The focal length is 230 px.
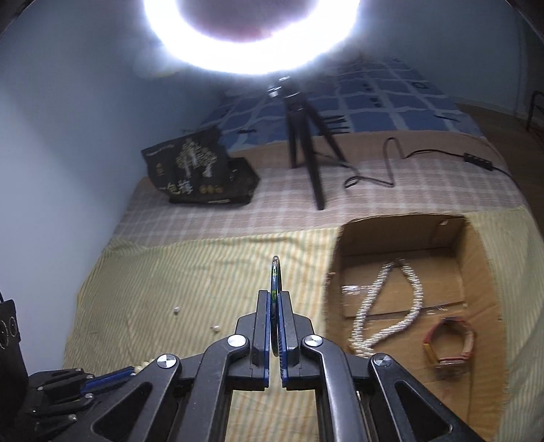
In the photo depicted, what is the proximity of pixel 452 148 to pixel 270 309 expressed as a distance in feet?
1.62

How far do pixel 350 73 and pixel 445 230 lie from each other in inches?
36.94

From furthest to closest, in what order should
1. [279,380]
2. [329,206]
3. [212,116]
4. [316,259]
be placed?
[212,116] → [329,206] → [316,259] → [279,380]

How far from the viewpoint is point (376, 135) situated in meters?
0.43

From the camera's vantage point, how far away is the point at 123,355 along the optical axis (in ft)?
0.89

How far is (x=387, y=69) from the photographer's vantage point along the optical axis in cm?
81.2

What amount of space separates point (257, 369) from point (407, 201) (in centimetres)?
33.2

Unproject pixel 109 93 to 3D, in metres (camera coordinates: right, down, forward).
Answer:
(-0.495, -0.410, 0.474)

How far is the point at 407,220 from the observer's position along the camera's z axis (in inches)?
8.47

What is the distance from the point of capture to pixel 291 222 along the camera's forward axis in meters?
0.34

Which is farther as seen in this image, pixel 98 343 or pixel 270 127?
pixel 270 127

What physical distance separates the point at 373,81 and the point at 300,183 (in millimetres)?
698

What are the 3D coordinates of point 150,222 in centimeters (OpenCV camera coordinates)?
(-29.0, -0.1, 47.9)

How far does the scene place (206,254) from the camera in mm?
354

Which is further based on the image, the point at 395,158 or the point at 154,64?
the point at 154,64

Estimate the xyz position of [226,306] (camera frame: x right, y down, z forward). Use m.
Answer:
(-0.062, 0.116, 0.285)

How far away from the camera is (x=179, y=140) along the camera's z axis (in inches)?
14.32

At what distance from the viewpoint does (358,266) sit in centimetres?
25.4

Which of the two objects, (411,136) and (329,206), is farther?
(411,136)

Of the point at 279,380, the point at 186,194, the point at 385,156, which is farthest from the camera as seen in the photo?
the point at 186,194

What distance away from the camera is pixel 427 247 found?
23.3 centimetres

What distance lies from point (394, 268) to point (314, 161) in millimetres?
190

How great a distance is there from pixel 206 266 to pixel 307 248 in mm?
160
